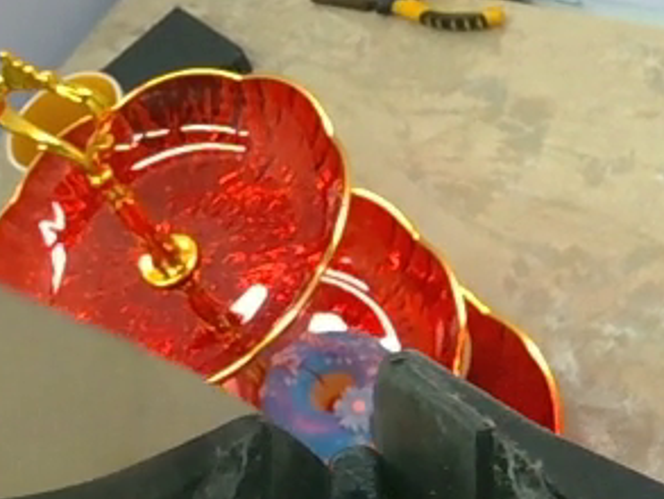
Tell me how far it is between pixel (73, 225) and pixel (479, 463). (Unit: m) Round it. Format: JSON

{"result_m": 0.31}

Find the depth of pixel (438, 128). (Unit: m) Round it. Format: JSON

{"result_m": 0.69}

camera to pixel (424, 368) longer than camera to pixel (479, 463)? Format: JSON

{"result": true}

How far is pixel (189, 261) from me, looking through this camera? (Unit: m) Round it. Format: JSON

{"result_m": 0.37}

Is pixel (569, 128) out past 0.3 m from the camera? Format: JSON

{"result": true}

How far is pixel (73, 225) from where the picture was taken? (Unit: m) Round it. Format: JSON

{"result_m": 0.40}

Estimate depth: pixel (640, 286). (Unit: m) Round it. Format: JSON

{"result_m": 0.57}

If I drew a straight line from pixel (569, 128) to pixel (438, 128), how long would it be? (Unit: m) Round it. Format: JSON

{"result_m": 0.08}

